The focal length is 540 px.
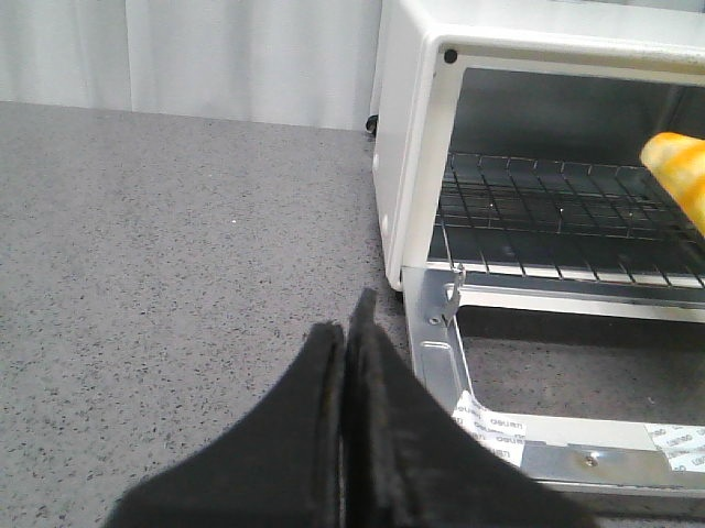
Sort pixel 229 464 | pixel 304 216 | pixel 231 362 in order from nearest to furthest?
pixel 229 464, pixel 231 362, pixel 304 216

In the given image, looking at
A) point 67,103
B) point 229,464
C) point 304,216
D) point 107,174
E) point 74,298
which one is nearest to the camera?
point 229,464

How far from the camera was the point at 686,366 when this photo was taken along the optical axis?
0.38 meters

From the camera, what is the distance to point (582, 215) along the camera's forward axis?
50.7 cm

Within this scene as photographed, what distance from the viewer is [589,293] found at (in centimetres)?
38.3

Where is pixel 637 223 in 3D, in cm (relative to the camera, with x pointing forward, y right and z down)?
(50.7, 26.4, -1.5)

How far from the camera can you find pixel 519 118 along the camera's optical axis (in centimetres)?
55.0

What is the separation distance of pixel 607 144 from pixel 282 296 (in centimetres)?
37.5

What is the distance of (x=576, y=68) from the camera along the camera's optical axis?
1.010 feet

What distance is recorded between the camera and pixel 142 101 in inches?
28.14

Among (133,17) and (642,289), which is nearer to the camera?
(642,289)

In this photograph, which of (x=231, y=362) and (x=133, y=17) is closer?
(x=231, y=362)

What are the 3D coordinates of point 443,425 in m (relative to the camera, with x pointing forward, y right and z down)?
(0.078, 0.013, 0.027)

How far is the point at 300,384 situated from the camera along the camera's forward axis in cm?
9.0

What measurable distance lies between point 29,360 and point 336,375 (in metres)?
0.31

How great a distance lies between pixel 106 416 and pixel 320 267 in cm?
19.8

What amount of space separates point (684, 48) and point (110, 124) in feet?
2.02

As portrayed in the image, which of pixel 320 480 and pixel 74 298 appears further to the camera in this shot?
pixel 74 298

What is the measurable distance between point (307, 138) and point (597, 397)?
475 mm

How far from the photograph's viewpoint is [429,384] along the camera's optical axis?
0.30 m

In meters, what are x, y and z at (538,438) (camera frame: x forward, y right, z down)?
(0.274, 0.093, 0.100)

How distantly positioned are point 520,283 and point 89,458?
287 millimetres

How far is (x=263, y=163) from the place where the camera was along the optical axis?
0.62 meters
